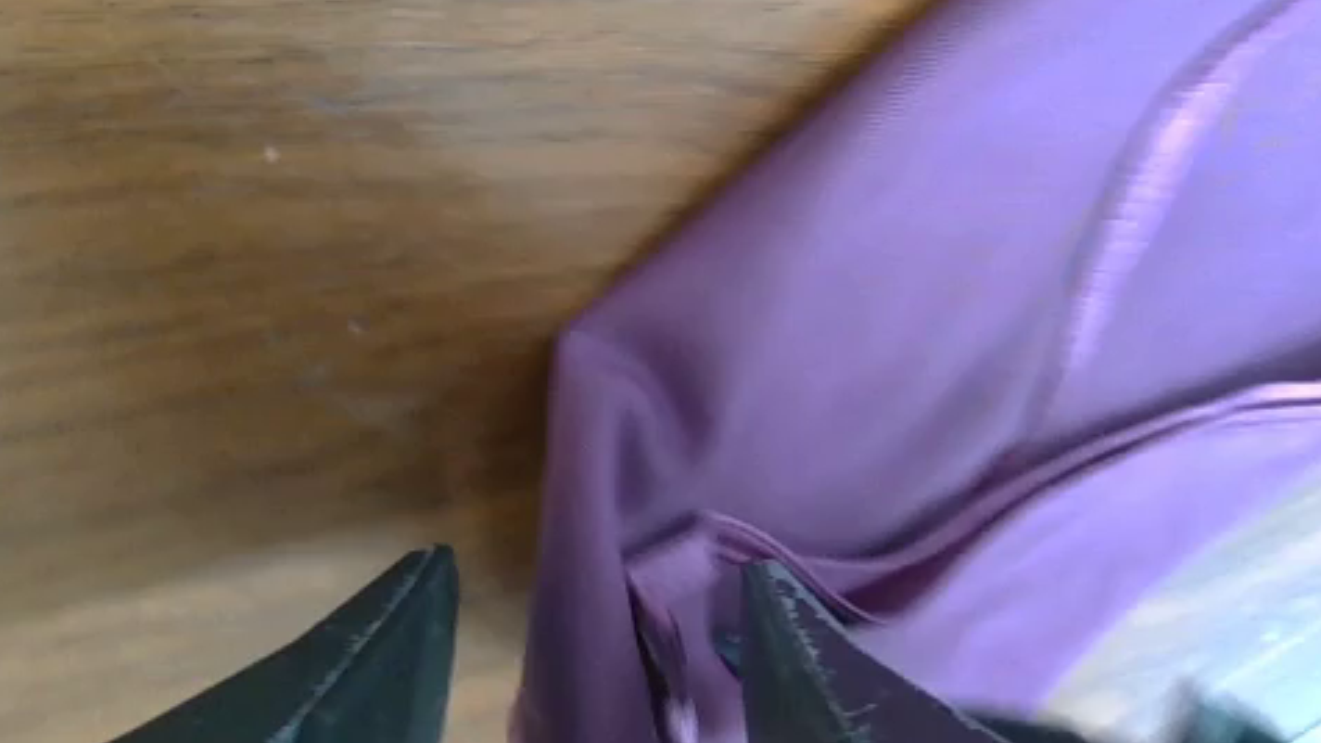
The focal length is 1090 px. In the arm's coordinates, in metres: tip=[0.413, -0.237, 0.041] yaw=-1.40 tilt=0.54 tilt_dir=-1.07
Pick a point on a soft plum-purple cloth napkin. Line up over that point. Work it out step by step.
Soft plum-purple cloth napkin: at (1147, 226)
Going straight down, the gripper lands at: (564, 531)
Offset right in the image ≈ 0.128 m
Offset up in the image ≈ 0.010 m
Image right, in the arm's axes = (cos(yaw), sin(yaw)) = (cos(-1.40), sin(-1.40)) = (0.170, -0.985)
Image up, in the arm's axes = (-sin(yaw), cos(yaw)) = (0.985, 0.170)
Move = offset right × image right + offset up × image up = 0.128 × (0.170, -0.985) + 0.010 × (0.985, 0.170) = (0.032, -0.124) m
Goal = tip + move = (0.413, -0.237) + (0.032, -0.124) = (0.445, -0.361) m
Length of the move = √(0.032² + (-0.124)²) = 0.128 m
Lined up to begin with (within 0.02 m)? 0.128 ≥ 0.02, so no
